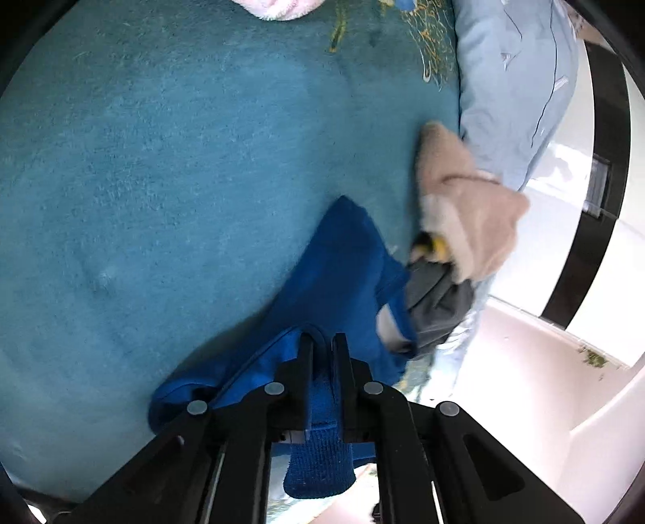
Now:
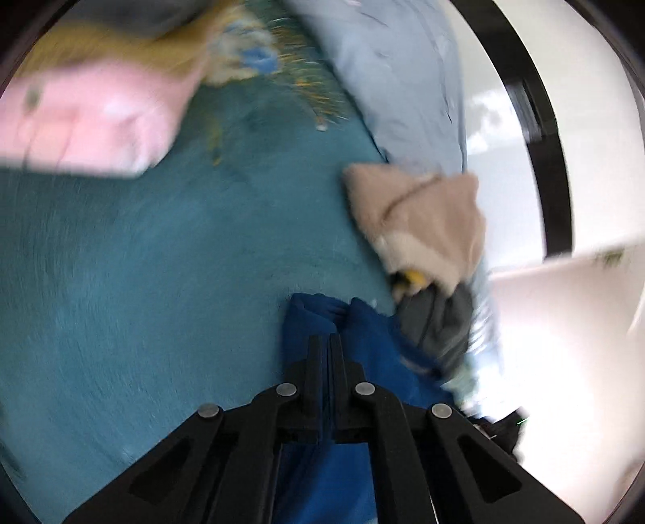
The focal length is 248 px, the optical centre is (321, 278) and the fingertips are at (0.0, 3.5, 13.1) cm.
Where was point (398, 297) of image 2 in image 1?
[415, 257]
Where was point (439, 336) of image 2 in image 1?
[430, 312]
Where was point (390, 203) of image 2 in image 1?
[451, 174]
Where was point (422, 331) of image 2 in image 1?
[419, 299]
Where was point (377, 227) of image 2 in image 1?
[433, 184]
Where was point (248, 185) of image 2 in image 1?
[349, 83]
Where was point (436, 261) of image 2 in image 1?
[463, 246]
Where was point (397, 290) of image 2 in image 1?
[417, 251]
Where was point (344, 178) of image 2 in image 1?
[425, 129]
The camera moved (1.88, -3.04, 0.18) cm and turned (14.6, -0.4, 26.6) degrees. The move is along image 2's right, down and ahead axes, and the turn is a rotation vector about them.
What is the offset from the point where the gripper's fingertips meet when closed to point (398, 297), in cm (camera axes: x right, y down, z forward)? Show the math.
In image 1: (415, 257)
Lens distortion: too large to triangulate
Depth by eye ≈ 32.2 cm
Right of the camera ≈ 10.4 cm
Down from the camera ≈ 2.5 cm
From the fingertips = (right, down, depth) − fingertips = (10.4, 2.5, 32.2) − (0.0, 3.5, 13.1) = (10.4, -1.0, 19.1) cm
Between the fingers? no
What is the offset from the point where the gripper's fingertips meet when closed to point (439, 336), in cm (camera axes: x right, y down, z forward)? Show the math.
In image 1: (430, 312)
Lens distortion: too large to triangulate
Depth by eye ≈ 30.9 cm
Right of the camera ≈ 16.3 cm
Down from the camera ≈ 7.9 cm
From the fingertips = (right, down, depth) − fingertips = (16.3, 7.9, 30.9) − (0.0, 3.5, 13.1) = (16.3, 4.4, 17.8) cm
Between the fingers? no
